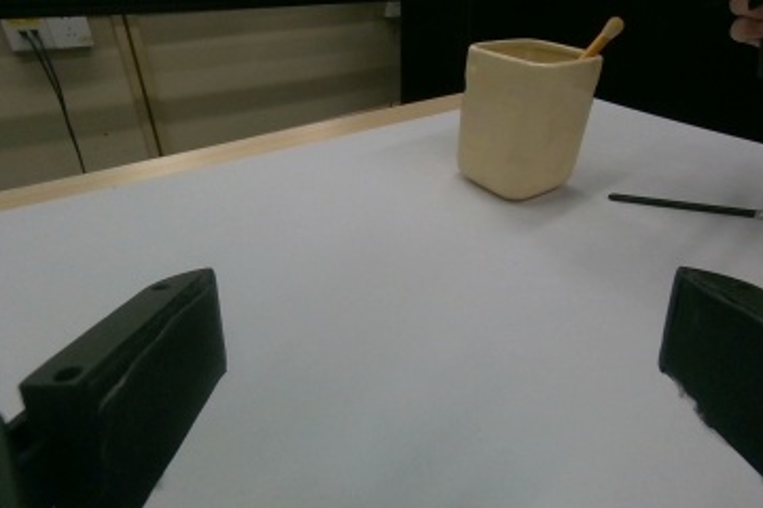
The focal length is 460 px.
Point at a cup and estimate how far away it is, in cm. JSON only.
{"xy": [530, 79], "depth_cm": 32.2}
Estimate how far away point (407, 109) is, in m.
0.642
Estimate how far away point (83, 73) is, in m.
1.199
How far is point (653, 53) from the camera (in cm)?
93.9
